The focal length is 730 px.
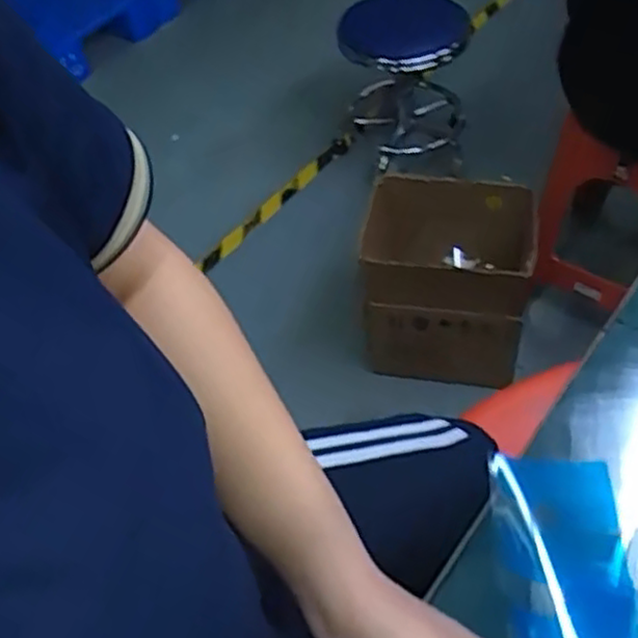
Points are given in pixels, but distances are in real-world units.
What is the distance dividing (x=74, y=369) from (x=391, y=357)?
4.089 ft

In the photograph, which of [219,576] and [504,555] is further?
[504,555]

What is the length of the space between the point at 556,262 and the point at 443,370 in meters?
0.318

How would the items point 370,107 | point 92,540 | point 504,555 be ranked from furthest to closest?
point 370,107, point 504,555, point 92,540

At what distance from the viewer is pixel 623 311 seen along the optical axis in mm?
695

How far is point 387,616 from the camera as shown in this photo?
0.381 metres

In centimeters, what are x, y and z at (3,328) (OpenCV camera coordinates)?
(-9.2, 0.3, 21.7)

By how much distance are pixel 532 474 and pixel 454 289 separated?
0.724m

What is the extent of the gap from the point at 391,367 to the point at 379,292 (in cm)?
20.5

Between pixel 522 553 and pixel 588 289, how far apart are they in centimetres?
101.3

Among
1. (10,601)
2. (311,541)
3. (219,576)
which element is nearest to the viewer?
(10,601)

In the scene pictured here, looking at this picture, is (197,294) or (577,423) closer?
(197,294)

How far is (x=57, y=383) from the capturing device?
0.228 metres

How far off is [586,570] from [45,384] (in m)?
0.431

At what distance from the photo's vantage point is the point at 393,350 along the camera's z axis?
1.443 meters

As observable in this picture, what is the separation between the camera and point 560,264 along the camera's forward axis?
1432 millimetres

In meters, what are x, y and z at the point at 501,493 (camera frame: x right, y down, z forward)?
(0.140, 0.133, 0.562)

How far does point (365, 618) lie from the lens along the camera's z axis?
0.382m

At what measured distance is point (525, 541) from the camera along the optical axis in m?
0.520

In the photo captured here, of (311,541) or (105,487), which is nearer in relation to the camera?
(105,487)

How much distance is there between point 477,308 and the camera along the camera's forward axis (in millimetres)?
1279

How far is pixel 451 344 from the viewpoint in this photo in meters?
1.369

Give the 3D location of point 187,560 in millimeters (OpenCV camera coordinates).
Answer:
(-46, 84, 262)
